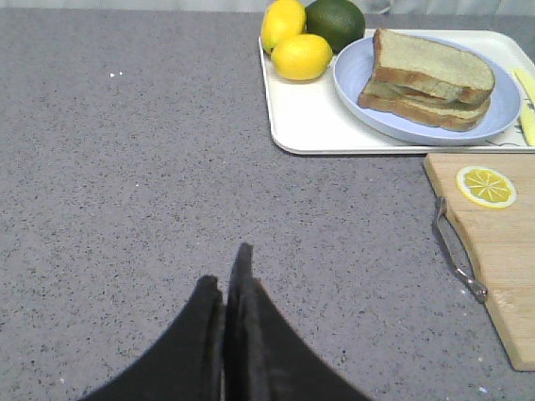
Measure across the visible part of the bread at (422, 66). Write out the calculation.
Real span ≈ 13.9 cm
Endpoints: (374, 51), (492, 89)
Span in pixels = √((492 - 374)² + (89 - 51)²) = 124 px
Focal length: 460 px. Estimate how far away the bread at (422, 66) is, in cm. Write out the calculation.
Depth = focal length · real span / span in pixels = 460 · 13.9 / 124 = 51.6 cm
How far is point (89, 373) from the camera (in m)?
0.351
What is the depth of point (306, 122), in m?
0.563
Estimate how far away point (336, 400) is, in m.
0.068
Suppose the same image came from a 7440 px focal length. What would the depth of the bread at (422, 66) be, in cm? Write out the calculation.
Depth = focal length · real span / span in pixels = 7440 · 13.9 / 124 = 834.0 cm
